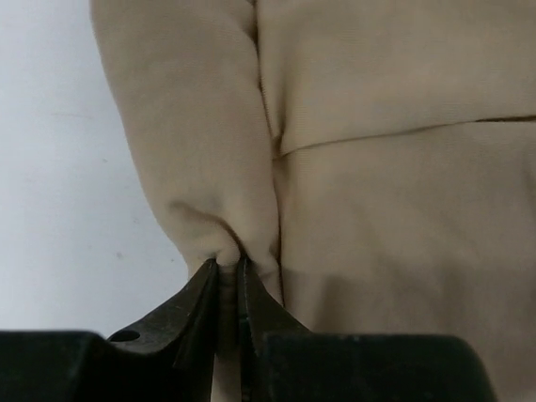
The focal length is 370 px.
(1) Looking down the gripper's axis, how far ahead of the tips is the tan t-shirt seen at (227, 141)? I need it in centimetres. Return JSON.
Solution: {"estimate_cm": 2.4}
